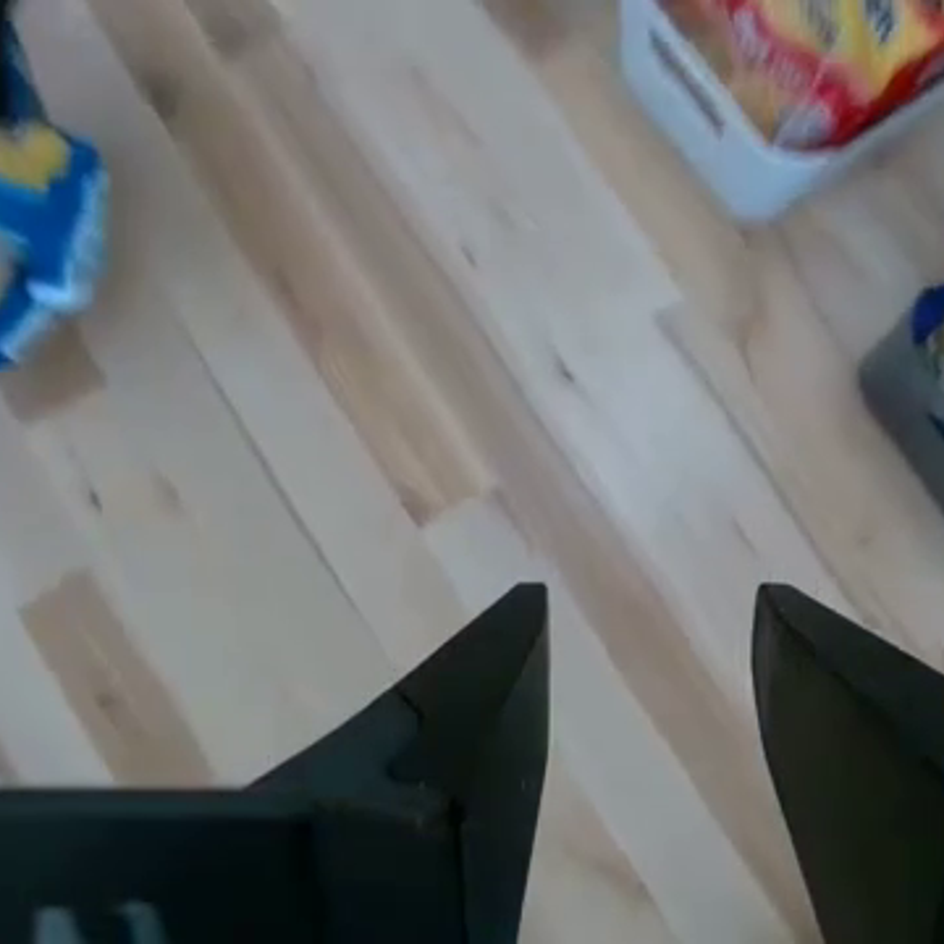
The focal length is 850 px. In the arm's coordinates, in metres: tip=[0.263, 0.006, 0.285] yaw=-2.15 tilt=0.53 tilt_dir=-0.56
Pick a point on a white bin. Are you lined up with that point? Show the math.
White bin: pixel (759, 174)
Spot straight below the gripper: (604, 622)
Offset right in the picture ≈ 0.071 m
Offset up in the picture ≈ 0.199 m
Picture right, in the arm's axes = (cos(yaw), sin(yaw)) = (cos(-2.15), sin(-2.15)) = (-0.547, -0.837)
Picture up, in the arm's axes = (-sin(yaw), cos(yaw)) = (0.837, -0.547)
Move = offset right × picture right + offset up × picture up = 0.071 × (-0.547, -0.837) + 0.199 × (0.837, -0.547) = (0.128, -0.168) m
New position = tip + move = (0.263, 0.006) + (0.128, -0.168) = (0.391, -0.162) m
Length of the move = √(0.128² + (-0.168)²) = 0.211 m
Lined up (within 0.02 m)? 0.211 ≥ 0.02, so no
